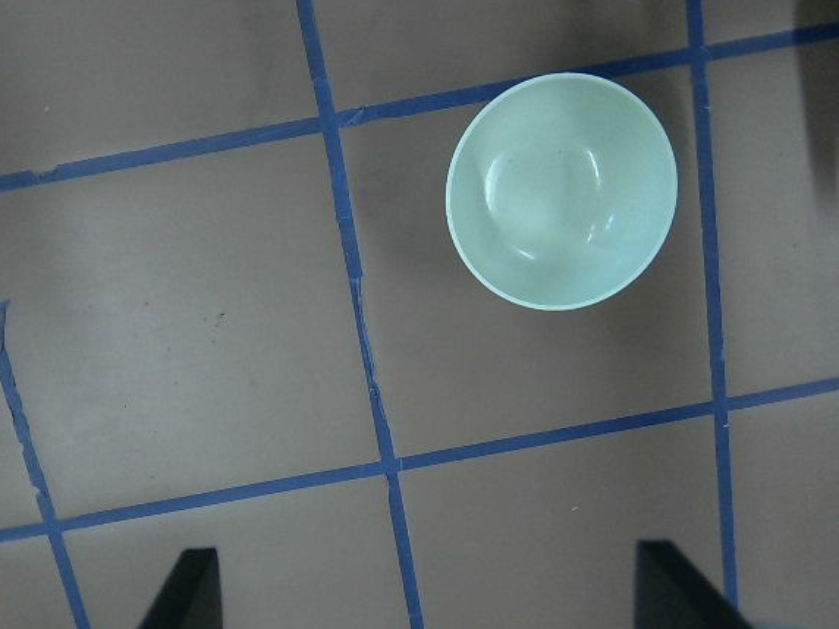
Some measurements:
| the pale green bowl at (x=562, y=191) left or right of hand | Right. |
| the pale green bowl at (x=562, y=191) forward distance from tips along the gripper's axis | 30.0 centimetres. |
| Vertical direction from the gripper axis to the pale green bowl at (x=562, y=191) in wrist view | Up. |
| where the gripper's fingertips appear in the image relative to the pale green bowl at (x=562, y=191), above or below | Below. |
